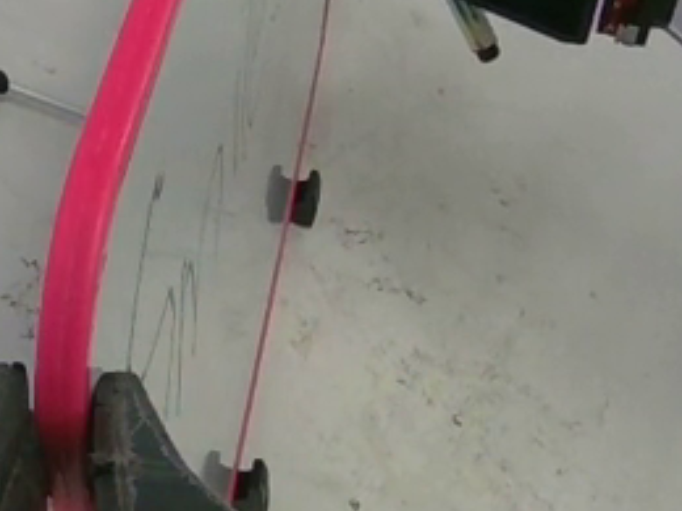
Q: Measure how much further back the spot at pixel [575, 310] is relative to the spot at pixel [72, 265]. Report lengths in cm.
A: The depth gap between the spot at pixel [72, 265] and the farther spot at pixel [575, 310] is 50.5 cm.
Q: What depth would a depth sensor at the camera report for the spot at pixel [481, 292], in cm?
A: The camera sees the spot at pixel [481, 292] at a depth of 59.4 cm.
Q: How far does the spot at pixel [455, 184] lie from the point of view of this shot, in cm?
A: Seen from the camera, the spot at pixel [455, 184] lies at a depth of 62.9 cm.
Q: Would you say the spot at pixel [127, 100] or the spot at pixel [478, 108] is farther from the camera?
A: As for the spot at pixel [127, 100] and the spot at pixel [478, 108], the farther away is the spot at pixel [478, 108].
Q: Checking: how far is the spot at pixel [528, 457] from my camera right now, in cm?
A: The spot at pixel [528, 457] has a depth from the camera of 55.1 cm.
